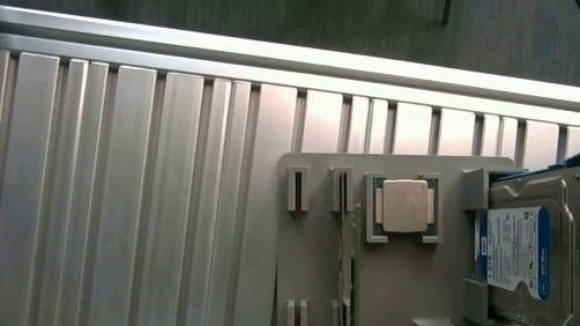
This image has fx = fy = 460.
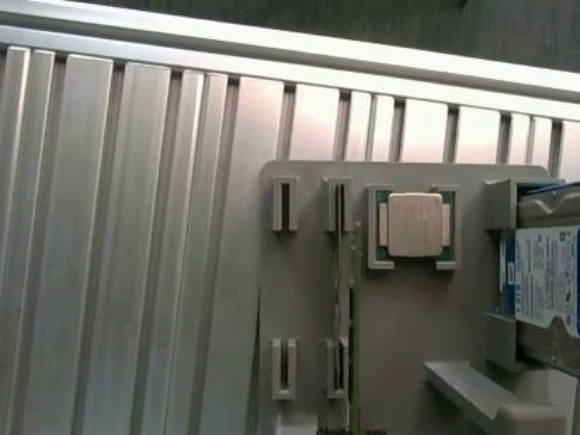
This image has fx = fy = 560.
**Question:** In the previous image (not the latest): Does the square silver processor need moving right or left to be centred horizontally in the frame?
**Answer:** left

